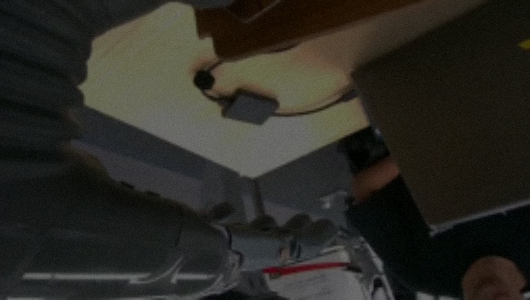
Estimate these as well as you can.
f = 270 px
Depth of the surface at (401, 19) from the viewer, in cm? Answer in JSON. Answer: {"value_cm": 32.2}
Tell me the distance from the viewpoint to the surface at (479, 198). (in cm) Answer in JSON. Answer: {"value_cm": 18.7}
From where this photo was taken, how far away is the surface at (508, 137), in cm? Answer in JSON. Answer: {"value_cm": 20.3}
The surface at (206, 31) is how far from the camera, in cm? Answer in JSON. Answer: {"value_cm": 15.5}
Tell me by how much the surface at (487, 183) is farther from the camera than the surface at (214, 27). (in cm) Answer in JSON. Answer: {"value_cm": 3.7}
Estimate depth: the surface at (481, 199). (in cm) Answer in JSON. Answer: {"value_cm": 18.6}
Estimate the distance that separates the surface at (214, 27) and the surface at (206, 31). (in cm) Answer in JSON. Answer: {"value_cm": 0.5}
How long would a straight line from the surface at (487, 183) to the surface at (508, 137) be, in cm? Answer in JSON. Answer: {"value_cm": 4.4}
